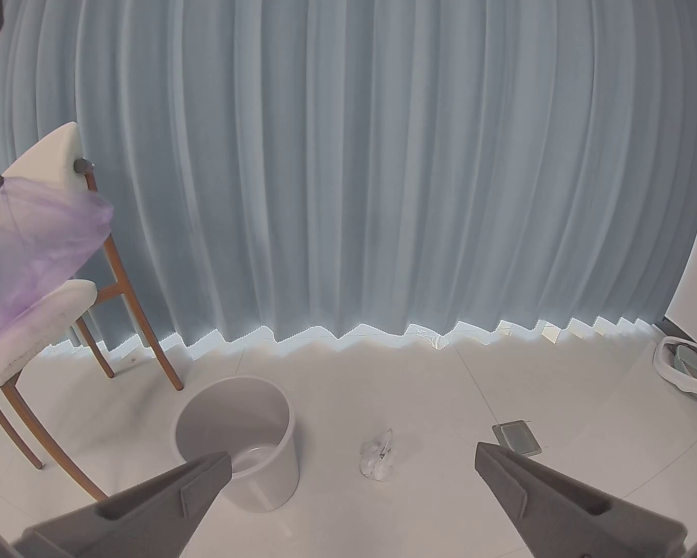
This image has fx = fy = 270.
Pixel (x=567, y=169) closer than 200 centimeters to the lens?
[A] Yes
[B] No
[A]
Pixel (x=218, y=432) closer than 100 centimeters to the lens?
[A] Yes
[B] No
[A]
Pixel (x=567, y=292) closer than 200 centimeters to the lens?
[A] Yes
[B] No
[A]
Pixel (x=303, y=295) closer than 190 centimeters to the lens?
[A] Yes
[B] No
[A]
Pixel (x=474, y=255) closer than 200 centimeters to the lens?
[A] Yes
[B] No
[A]
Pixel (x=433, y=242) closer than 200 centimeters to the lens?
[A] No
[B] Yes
[B]
